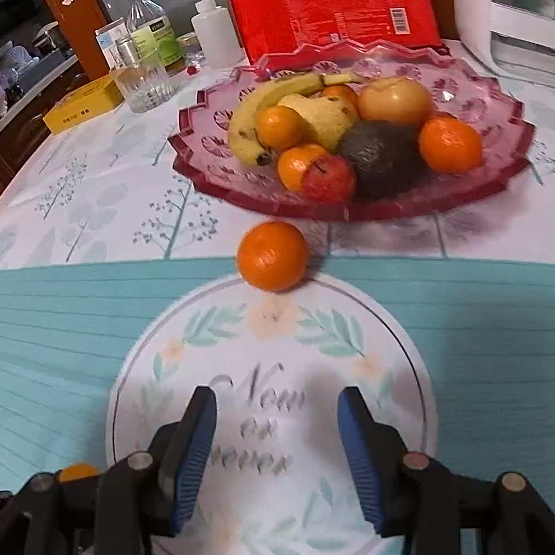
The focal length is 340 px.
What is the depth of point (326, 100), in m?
0.224
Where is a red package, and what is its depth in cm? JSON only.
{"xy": [273, 20], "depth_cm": 33.0}
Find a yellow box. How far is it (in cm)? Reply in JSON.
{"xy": [96, 98], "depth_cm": 46.8}
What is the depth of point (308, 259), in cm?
21.1
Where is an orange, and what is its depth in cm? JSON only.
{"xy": [273, 252], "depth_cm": 19.9}
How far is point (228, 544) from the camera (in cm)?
15.3
